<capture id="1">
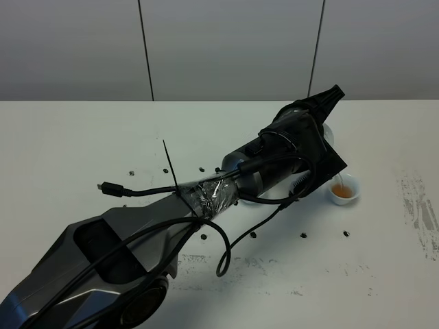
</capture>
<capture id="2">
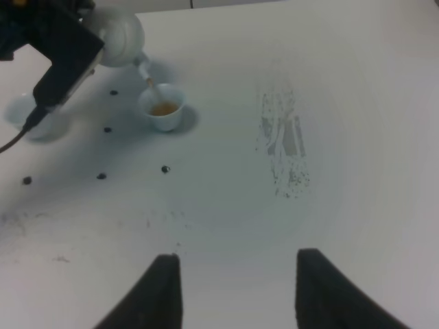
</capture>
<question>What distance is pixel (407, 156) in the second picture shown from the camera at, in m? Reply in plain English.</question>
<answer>Somewhere near 0.451 m.</answer>
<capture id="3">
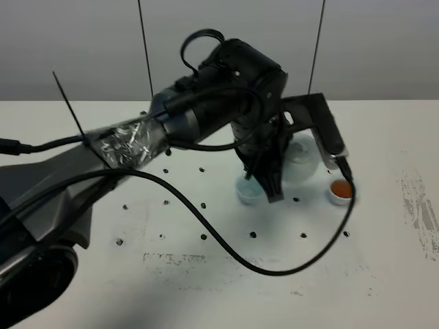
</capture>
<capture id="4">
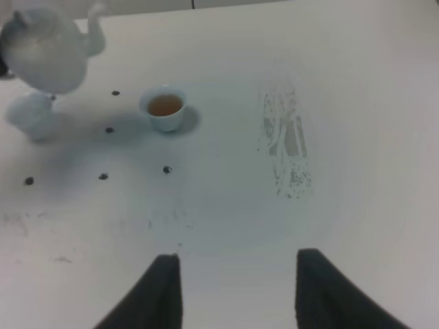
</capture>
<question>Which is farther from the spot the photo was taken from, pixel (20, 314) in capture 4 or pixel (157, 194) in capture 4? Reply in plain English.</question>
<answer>I think pixel (157, 194) in capture 4.</answer>
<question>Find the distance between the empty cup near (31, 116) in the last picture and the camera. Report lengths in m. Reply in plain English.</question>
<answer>It's roughly 0.497 m from the lens.</answer>
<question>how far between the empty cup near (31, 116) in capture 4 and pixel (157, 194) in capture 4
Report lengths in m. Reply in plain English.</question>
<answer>Somewhere around 0.187 m.</answer>
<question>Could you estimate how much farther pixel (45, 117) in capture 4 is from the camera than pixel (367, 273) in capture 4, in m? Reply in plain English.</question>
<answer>Pixel (45, 117) in capture 4 is 0.122 m farther back.</answer>
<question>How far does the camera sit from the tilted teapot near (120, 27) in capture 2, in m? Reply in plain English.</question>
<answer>The tilted teapot near (120, 27) in capture 2 sits about 0.431 m away.</answer>
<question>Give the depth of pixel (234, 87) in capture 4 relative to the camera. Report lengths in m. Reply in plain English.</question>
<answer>Estimated at 0.556 m.</answer>
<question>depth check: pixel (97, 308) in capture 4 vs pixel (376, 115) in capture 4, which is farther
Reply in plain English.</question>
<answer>I think pixel (376, 115) in capture 4.</answer>
